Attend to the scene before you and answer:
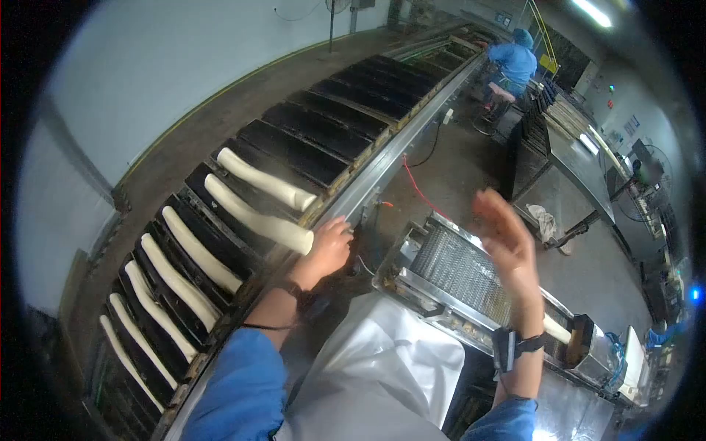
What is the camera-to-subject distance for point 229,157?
54.4 centimetres

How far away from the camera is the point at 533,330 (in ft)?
0.757

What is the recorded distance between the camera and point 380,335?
1.850 ft

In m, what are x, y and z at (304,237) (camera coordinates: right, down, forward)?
(-0.110, 0.014, 0.424)

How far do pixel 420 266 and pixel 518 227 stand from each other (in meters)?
0.337

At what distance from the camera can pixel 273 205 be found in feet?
1.551

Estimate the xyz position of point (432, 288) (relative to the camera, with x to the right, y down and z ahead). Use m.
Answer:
(0.177, 0.146, 0.534)

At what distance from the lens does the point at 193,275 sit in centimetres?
38.9

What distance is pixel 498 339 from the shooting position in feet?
0.854

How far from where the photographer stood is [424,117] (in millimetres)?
781

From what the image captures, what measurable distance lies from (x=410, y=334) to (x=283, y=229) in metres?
0.527

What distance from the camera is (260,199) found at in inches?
18.54

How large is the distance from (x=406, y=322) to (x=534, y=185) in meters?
1.523

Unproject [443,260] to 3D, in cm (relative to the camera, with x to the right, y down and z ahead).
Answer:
(21.8, 8.3, 57.4)

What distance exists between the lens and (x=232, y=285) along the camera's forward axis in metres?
0.407
